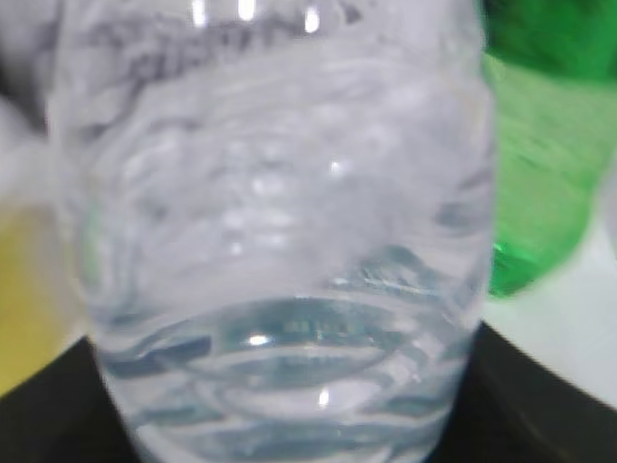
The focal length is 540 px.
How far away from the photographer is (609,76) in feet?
0.452

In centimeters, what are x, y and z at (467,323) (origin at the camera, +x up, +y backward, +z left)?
(-1.6, -9.7, -2.8)

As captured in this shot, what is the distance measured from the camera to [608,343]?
0.199 m

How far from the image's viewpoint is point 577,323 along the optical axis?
0.204 meters

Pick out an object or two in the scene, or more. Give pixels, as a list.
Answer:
- cestbon (281, 237)

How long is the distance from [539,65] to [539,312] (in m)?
0.101

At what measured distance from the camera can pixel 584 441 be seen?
0.065 meters

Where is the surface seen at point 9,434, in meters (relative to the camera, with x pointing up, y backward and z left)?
(-0.024, -0.067, 0.036)

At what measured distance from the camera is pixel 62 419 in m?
0.071

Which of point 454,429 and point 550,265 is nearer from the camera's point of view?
point 454,429

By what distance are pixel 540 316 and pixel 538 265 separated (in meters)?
0.023

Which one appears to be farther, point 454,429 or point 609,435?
point 454,429

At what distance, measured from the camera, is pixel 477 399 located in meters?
0.084

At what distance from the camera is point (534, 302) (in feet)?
0.691

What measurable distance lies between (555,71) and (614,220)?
12.5cm

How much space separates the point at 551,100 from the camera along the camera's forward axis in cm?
14.9
